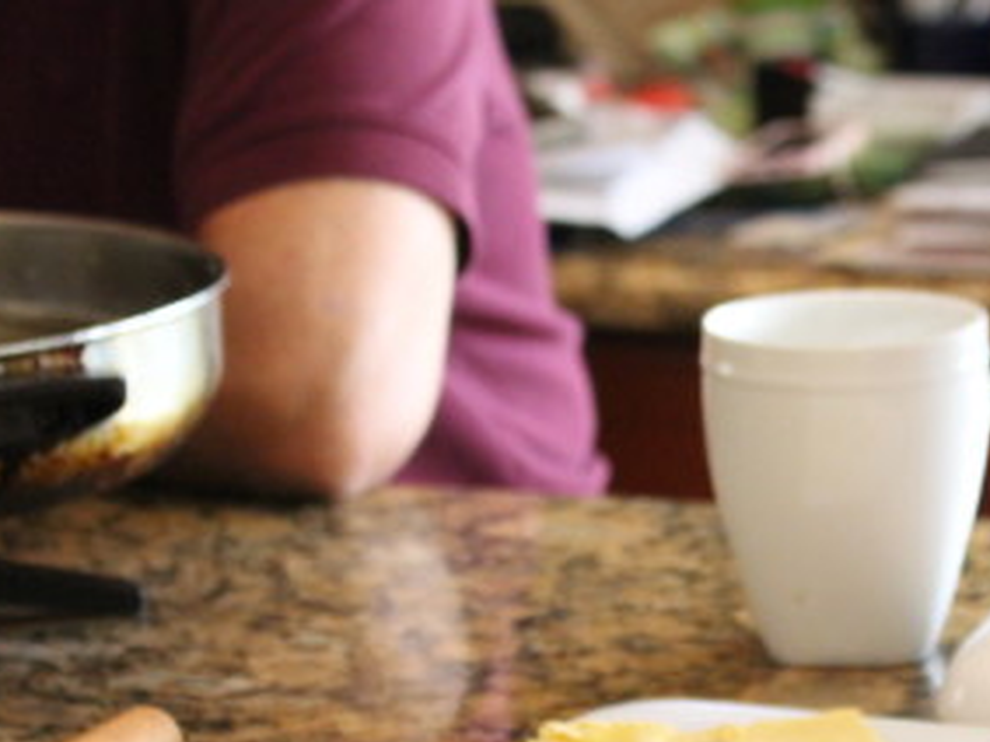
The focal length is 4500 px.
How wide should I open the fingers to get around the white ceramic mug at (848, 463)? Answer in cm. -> That'd be about 8.5 cm.
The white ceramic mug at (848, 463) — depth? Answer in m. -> 1.391 m.
